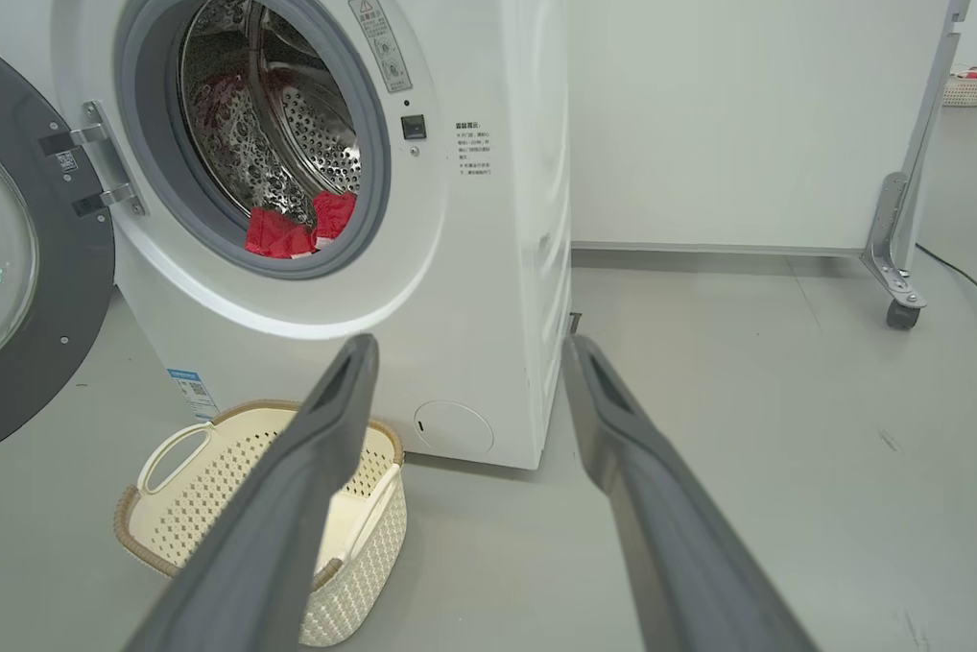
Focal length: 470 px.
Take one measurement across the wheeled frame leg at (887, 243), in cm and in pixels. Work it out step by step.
Physical size ~ 24.8 cm
Opposite edges: (881, 190), (899, 328)
Size in pixels = sqrt((899 - 881)**2 + (328 - 190)**2) = 139 px
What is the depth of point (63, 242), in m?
0.505
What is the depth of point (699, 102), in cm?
82.8
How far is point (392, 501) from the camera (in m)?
0.489
